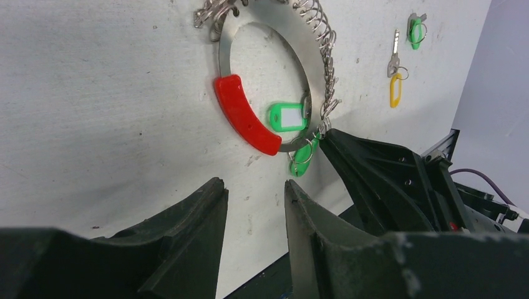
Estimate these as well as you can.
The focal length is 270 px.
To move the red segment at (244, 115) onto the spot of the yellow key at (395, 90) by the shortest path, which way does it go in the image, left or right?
right
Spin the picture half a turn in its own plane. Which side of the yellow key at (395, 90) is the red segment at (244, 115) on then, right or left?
right
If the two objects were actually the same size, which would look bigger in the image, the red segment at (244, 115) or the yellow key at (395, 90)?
the red segment
